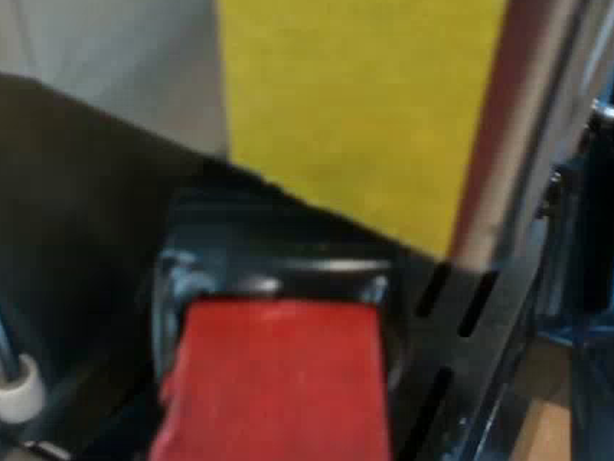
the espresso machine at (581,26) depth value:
2.8in.
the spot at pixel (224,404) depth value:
3.3in.
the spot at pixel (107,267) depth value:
10.1in.
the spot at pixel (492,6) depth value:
2.7in.
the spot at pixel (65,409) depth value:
10.1in.
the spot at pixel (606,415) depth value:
4.0in.
